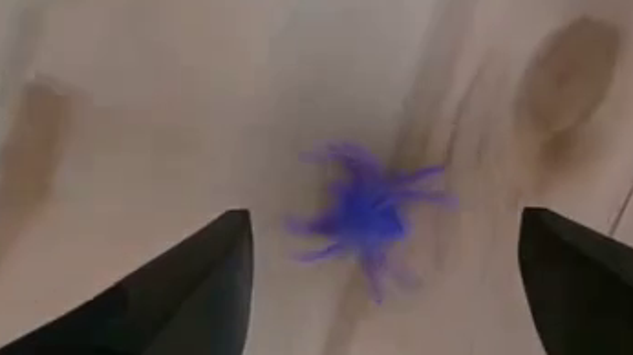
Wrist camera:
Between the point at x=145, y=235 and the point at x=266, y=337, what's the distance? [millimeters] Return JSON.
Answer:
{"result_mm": 34}
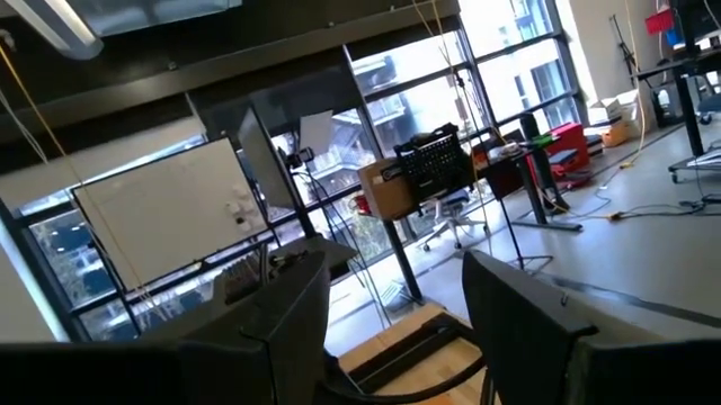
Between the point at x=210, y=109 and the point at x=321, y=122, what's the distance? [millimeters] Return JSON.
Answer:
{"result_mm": 1018}
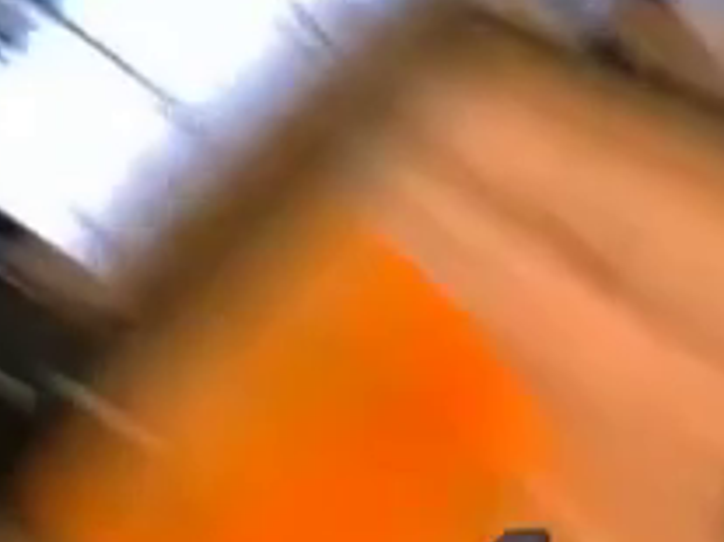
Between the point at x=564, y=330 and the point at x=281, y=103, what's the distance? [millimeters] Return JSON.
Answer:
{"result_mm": 321}
